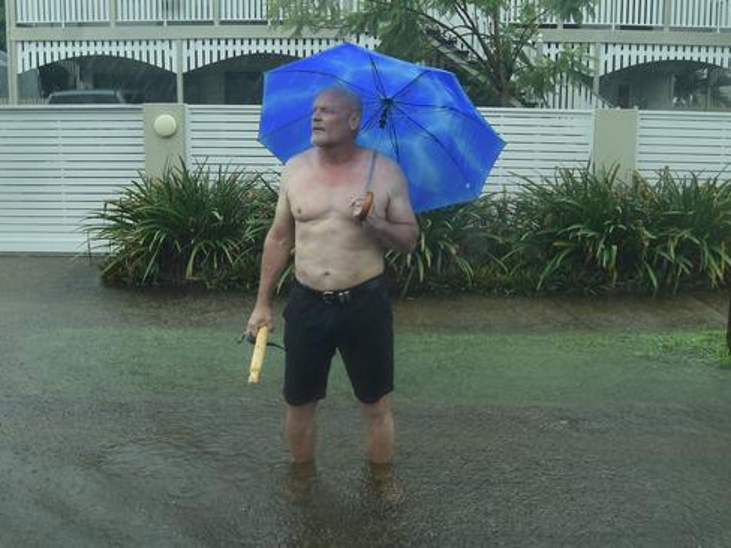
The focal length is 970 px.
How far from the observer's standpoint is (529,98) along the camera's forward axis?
11.9 metres

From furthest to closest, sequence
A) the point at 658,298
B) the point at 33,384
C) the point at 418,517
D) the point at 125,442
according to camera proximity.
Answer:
the point at 658,298
the point at 33,384
the point at 125,442
the point at 418,517

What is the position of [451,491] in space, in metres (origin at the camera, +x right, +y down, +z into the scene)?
(0.38, 0.96, 4.28)

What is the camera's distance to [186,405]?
5.48 m

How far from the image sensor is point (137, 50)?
60.7 ft

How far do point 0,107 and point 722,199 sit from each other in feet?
23.9

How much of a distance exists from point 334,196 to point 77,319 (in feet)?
13.7

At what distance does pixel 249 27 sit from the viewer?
58.2ft

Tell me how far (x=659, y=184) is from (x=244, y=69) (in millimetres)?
13150

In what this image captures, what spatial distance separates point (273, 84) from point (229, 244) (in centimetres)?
409

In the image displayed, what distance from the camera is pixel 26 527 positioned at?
392 centimetres

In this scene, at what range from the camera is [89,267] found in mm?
9634

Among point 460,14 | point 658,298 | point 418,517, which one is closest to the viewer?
point 418,517

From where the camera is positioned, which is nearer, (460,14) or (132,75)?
(460,14)

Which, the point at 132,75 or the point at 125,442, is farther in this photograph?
the point at 132,75

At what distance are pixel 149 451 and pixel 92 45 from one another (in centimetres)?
1525

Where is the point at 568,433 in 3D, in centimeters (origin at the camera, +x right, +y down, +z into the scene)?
(105, 83, 500)

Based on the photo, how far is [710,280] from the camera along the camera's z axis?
27.5ft

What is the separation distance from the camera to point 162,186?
903 cm

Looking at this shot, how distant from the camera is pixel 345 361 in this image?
4.21 m

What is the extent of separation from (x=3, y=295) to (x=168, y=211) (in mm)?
1574

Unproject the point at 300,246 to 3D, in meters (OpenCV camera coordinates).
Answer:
(-0.27, -0.12, 4.10)

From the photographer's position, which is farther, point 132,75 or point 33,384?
point 132,75
